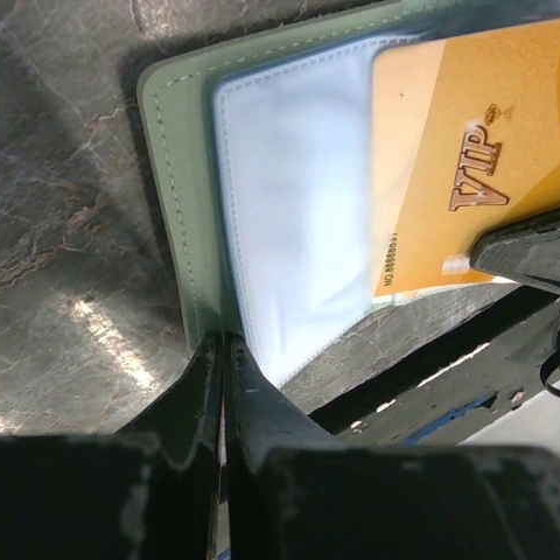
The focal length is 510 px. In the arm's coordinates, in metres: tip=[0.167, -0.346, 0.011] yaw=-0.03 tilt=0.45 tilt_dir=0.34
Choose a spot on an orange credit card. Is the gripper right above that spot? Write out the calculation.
Orange credit card: at (495, 99)
Where the gripper would land: (217, 334)
Gap right in the image ≈ 0.062 m
Gap up in the image ≈ 0.068 m
Image right, in the arm's axes = (cos(yaw), sin(yaw)) = (cos(-0.03), sin(-0.03)) = (1.000, -0.030)
Image up, in the arm's axes = (-sin(yaw), cos(yaw)) = (0.030, 1.000)
Move = gap right * image right + gap up * image up = 0.062 * (1.000, -0.030) + 0.068 * (0.030, 1.000) = (0.064, 0.066) m
Goal = tip + move = (0.167, -0.346) + (0.064, 0.066) = (0.231, -0.280) m
Distance to move = sqrt(0.064^2 + 0.066^2) = 0.092 m
Lined up (within 0.02 m)? 0.092 >= 0.02, so no
